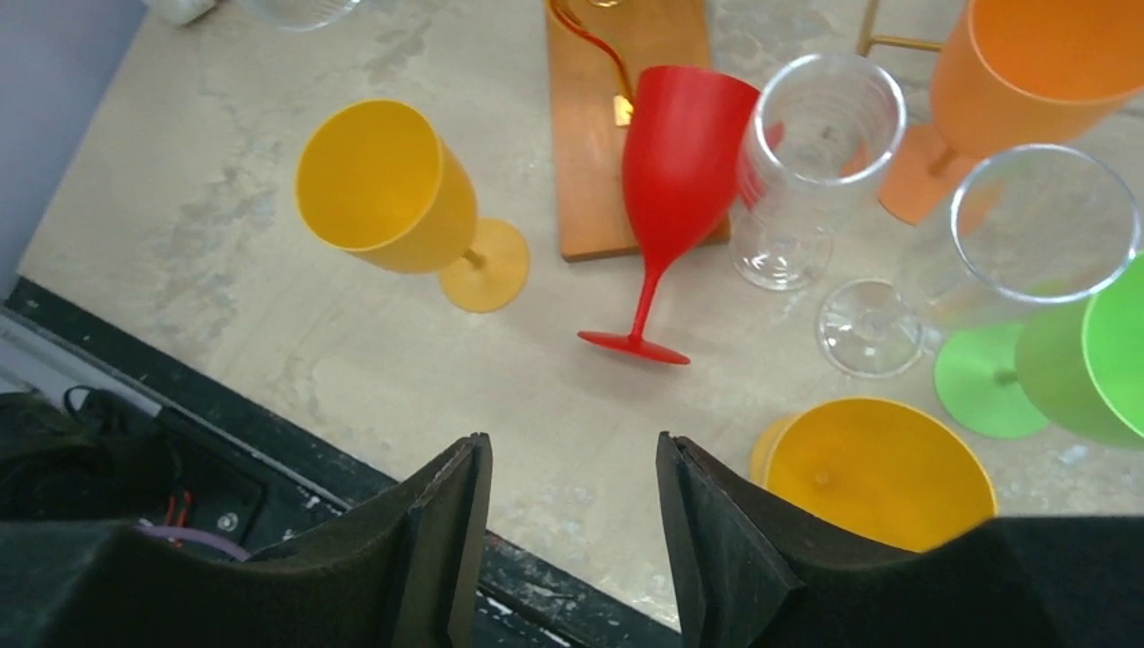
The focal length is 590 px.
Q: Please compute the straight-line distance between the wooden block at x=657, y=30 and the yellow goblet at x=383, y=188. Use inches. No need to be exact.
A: Best guess: 9in.
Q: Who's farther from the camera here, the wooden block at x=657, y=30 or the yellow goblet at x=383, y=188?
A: The farther one is the wooden block.
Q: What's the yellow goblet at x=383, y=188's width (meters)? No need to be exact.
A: About 0.07m, judging by the image.
